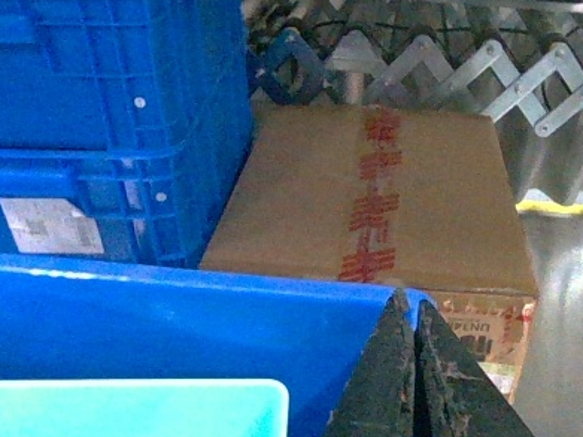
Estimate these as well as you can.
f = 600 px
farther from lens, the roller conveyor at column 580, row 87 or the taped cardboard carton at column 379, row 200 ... the roller conveyor
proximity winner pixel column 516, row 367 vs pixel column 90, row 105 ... pixel column 90, row 105
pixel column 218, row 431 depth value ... 44.5 cm
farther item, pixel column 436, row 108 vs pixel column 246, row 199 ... pixel column 436, row 108
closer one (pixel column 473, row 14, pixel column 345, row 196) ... pixel column 345, row 196
